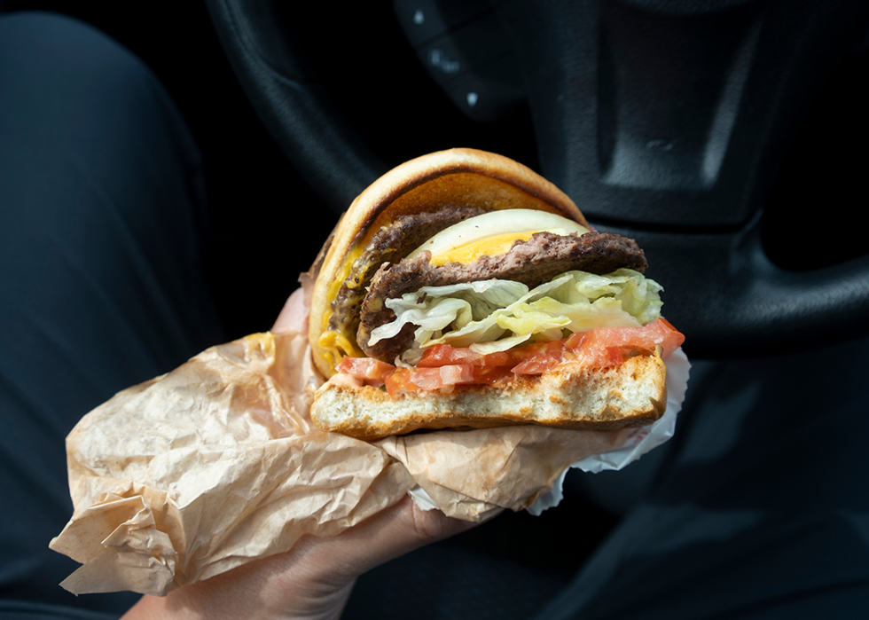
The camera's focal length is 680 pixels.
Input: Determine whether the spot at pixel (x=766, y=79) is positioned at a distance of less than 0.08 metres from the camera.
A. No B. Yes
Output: A
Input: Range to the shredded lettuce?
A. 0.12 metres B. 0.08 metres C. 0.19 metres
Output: C
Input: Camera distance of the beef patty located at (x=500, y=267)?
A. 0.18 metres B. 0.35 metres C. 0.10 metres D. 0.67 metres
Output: A
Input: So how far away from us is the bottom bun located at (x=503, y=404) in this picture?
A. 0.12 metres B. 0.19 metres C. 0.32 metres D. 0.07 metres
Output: B
